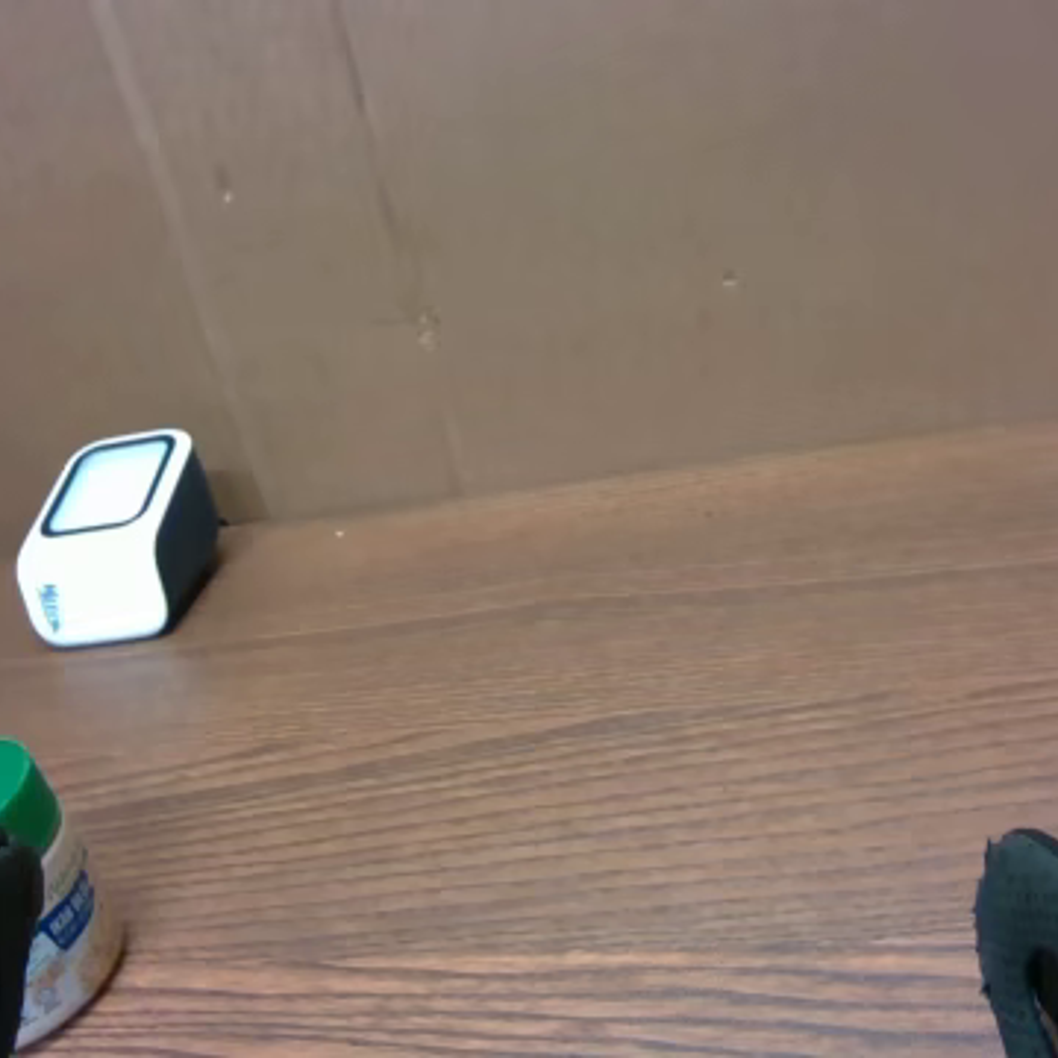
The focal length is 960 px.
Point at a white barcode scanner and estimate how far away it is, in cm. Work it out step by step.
Pixel: (119, 542)
Opposite edges: (19, 555), (220, 522)
Apparent size = √((220 - 19)² + (555 - 522)²) = 204 px
True size ≈ 11.8 cm
Distance = focal length · true size / apparent size = 960 · 11.8 / 204 = 55.5 cm
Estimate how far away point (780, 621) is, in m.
0.442
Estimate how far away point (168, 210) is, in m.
0.600
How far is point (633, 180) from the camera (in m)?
0.551
